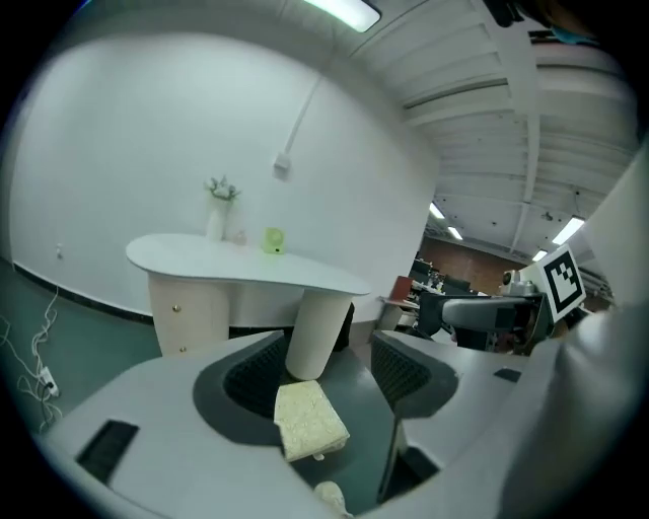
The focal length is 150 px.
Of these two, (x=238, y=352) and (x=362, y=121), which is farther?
(x=362, y=121)

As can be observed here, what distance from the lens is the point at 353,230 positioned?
1048 mm

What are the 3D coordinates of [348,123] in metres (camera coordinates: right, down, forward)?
(0.137, -0.837, 0.763)

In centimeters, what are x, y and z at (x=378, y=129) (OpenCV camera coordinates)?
(37.5, -92.2, 87.2)

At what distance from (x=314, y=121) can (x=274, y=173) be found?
386mm

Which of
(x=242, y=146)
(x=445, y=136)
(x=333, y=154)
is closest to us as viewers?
(x=242, y=146)

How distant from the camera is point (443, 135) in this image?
133.8cm

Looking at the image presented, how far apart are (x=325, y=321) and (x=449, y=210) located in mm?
4492

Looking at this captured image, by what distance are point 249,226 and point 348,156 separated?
0.724m

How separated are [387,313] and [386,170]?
1.502 m

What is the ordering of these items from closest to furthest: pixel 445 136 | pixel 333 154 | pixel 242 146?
pixel 242 146 → pixel 333 154 → pixel 445 136

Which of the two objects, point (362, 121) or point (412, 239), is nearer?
point (362, 121)

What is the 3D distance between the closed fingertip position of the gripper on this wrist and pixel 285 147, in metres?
0.917

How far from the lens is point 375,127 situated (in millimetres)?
854

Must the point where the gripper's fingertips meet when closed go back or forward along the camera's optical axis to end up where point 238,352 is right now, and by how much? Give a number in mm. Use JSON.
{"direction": "back", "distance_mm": 50}

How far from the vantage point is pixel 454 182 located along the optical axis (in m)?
2.203

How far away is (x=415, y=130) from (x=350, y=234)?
1236mm

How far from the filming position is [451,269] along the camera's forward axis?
17.333 feet

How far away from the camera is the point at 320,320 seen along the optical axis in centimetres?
69.6

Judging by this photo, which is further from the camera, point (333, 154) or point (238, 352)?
point (333, 154)

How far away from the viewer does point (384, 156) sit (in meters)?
0.971

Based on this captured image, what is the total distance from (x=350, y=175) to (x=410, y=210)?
756 mm

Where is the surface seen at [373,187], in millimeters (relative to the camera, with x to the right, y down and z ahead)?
(338, -507, 1009)

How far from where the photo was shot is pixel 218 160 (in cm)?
57.5

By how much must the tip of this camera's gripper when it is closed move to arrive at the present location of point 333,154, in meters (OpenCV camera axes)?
(0.033, -0.669, 0.699)

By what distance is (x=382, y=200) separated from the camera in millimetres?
1088

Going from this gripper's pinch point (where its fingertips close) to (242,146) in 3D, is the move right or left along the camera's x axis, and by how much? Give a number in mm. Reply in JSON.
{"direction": "left", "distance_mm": 425}
